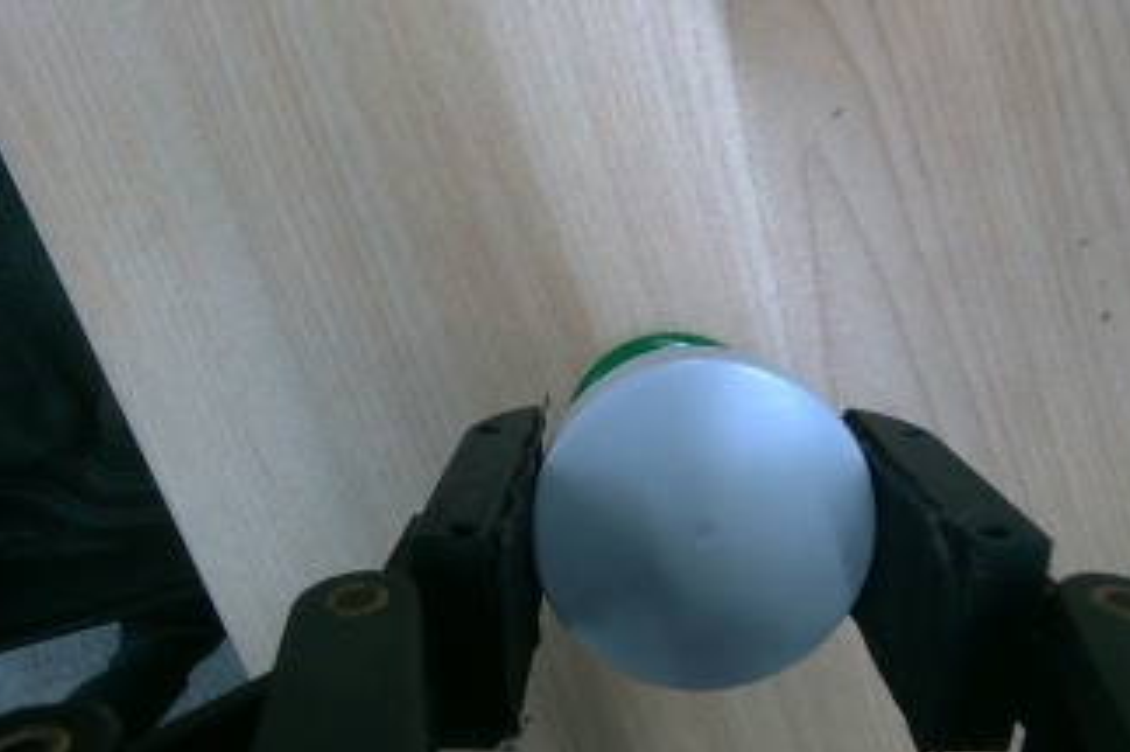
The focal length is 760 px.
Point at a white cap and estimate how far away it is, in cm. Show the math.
Location: (704, 487)
Endpoints: (704, 351), (704, 687)
Apparent size = 687 - 351 = 336 px
Real size ≈ 3.6 cm
Distance from the camera = focal length * real size / apparent size = 760 * 3.6 / 336 = 8.1 cm
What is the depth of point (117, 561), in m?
0.279
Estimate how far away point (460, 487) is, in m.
0.081
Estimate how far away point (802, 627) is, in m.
0.083
